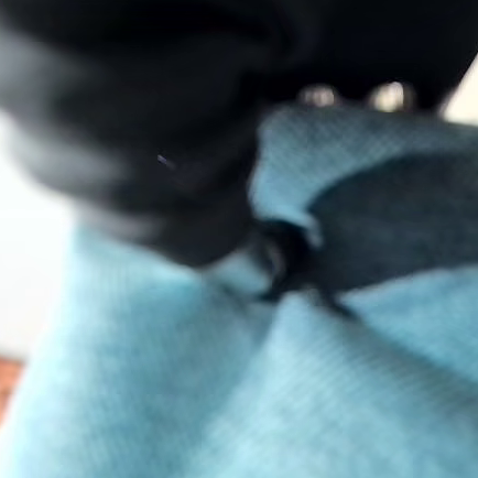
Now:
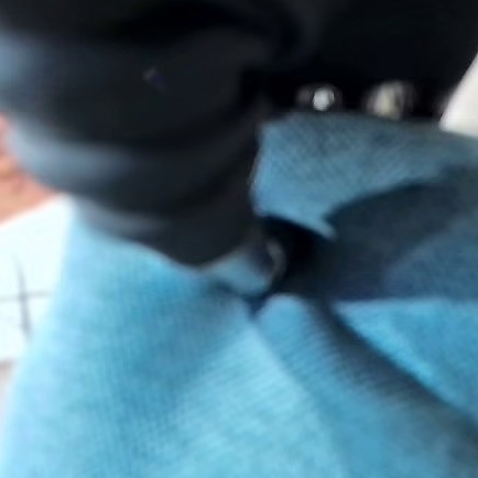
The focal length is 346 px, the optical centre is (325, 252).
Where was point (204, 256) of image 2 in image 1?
on the gripper
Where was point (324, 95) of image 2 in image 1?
moved
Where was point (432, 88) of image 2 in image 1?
on the gripper
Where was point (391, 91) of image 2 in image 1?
moved
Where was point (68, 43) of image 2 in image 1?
on the gripper
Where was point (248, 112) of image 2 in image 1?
on the gripper
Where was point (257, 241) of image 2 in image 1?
on the gripper
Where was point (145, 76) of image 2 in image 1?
on the gripper
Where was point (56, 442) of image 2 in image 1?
out of view
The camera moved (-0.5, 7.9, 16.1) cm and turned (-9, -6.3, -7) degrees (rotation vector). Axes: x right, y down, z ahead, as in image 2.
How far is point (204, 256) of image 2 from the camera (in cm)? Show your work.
Same point in image 1: it moves with the camera, so can't triangulate
Depth by eye ~ 6.8 cm
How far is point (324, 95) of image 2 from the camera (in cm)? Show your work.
Same point in image 1: it moved, so can't triangulate
Depth by eye ~ 7.9 cm
